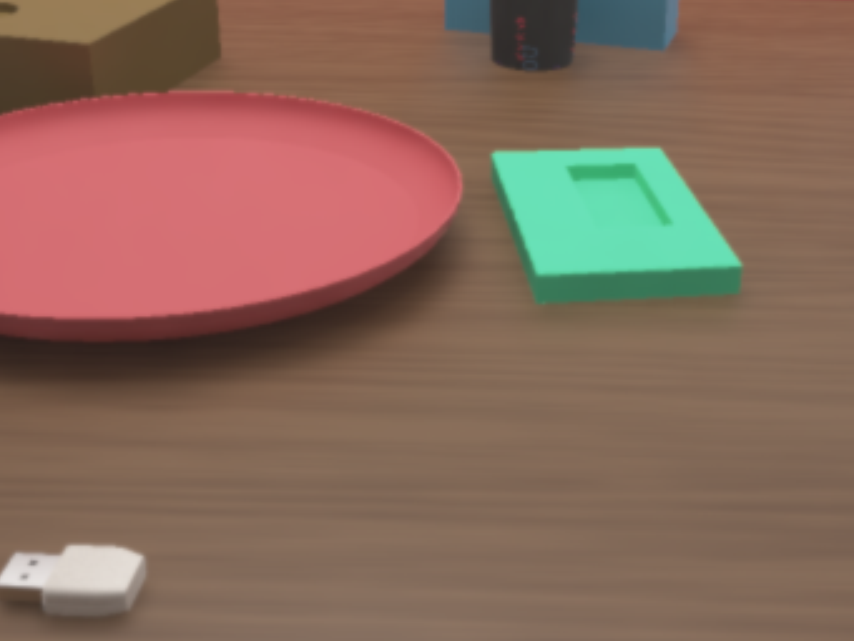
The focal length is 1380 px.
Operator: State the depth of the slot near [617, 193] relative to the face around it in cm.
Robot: 0.7
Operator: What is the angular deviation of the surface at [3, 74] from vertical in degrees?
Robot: 0
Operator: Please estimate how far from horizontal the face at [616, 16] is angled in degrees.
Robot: 90
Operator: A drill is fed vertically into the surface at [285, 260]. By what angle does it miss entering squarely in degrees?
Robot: 0
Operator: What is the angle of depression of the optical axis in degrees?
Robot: 27
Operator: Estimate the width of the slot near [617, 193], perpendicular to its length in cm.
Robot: 2.9
